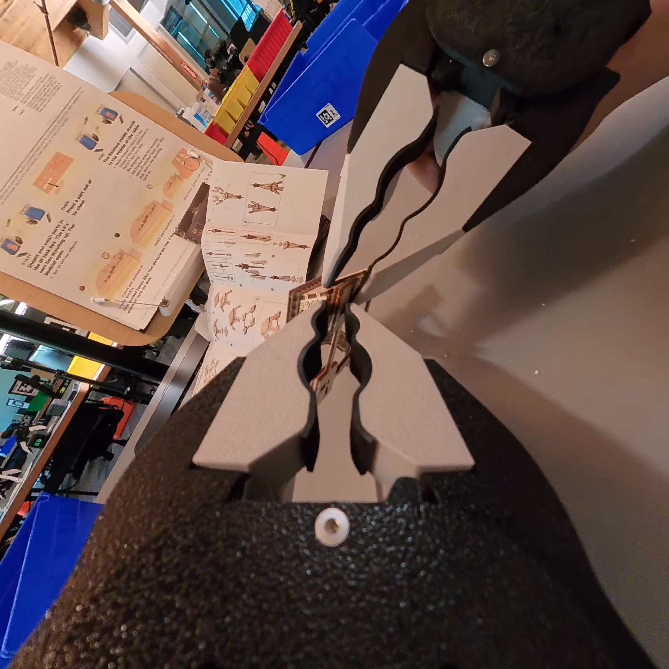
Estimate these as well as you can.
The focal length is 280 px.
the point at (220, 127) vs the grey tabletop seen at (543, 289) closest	The grey tabletop seen at (543, 289)
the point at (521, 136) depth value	11.5 centimeters
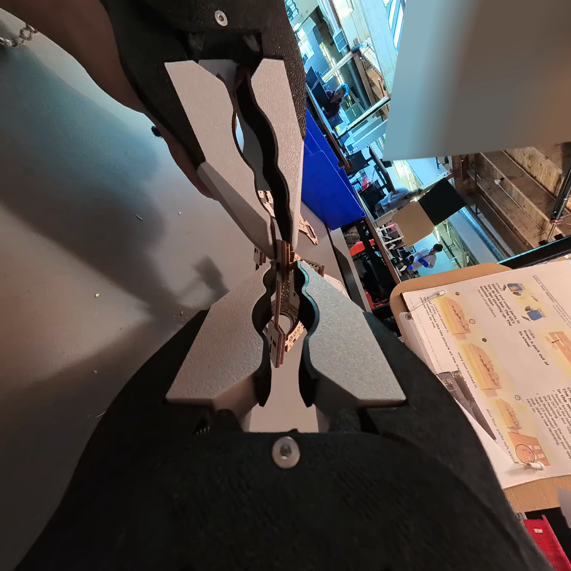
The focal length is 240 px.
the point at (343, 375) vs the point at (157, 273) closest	The point at (343, 375)
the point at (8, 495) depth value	8.3 centimeters
